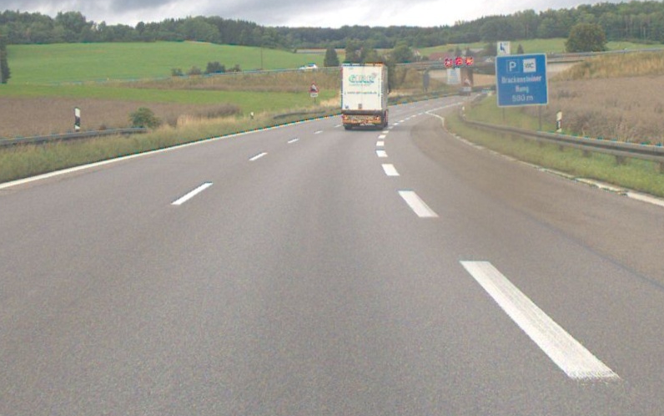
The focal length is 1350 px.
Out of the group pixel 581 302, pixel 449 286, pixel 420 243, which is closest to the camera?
pixel 581 302

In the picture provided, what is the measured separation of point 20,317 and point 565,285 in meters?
4.81

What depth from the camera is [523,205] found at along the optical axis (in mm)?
21475

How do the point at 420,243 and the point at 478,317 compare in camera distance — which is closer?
the point at 478,317

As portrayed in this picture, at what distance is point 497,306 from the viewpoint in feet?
35.1

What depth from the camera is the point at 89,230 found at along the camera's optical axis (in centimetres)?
1659

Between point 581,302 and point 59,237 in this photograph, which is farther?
point 59,237

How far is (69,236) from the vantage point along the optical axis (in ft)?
52.4

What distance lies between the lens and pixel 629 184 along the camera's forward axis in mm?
26267

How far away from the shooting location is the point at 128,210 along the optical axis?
1994 cm

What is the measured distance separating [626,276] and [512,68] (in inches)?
2127

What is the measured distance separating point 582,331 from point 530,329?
38cm

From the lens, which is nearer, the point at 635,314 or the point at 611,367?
the point at 611,367

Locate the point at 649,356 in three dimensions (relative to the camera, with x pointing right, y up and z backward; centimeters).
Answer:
(201, -89, -859)

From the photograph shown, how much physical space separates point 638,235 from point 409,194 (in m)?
8.25

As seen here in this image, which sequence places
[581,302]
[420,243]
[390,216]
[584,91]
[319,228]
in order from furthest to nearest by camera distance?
[584,91] → [390,216] → [319,228] → [420,243] → [581,302]

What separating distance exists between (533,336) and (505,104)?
57381 mm

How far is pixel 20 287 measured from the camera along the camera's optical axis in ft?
37.6

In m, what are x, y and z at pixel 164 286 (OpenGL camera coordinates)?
(-1.42, -0.63, -11.54)

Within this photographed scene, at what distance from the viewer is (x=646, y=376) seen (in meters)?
7.95

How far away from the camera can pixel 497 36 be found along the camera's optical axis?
65544mm

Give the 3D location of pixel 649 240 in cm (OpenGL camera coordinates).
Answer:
(371, -37, -1582)

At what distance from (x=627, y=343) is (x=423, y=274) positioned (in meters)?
3.83
